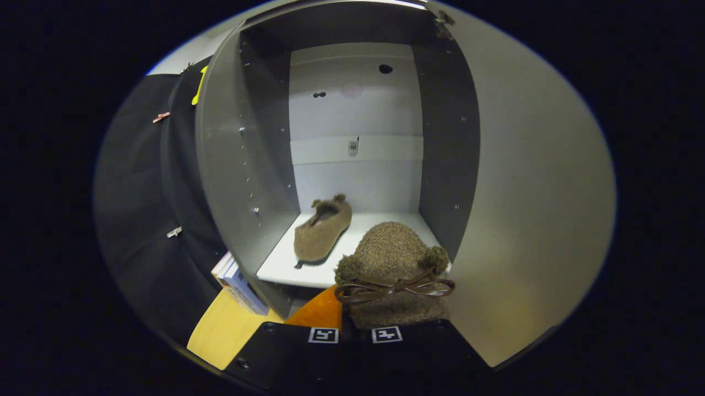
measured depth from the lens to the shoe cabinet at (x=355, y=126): 41.5 centimeters
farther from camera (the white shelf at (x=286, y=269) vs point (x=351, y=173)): point (x=351, y=173)
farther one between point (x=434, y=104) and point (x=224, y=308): point (x=224, y=308)
